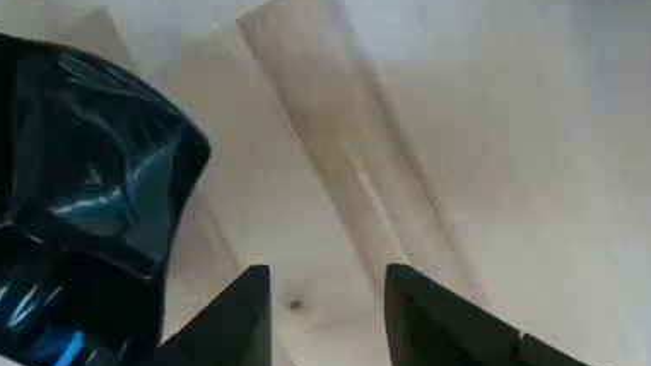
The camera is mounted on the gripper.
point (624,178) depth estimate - 0.123 m
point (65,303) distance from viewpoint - 0.123 m
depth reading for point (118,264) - 0.120 m
